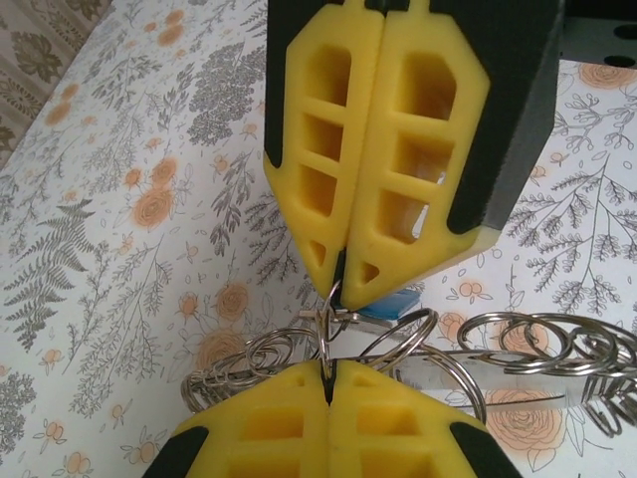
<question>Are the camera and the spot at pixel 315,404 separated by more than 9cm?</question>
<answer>Nope</answer>
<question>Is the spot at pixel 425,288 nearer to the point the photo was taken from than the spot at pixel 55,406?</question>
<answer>Yep</answer>
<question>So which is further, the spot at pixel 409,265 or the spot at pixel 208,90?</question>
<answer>The spot at pixel 208,90</answer>
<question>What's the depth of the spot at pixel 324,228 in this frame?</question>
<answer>8.6cm</answer>
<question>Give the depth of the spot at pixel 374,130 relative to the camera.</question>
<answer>7.2cm</answer>
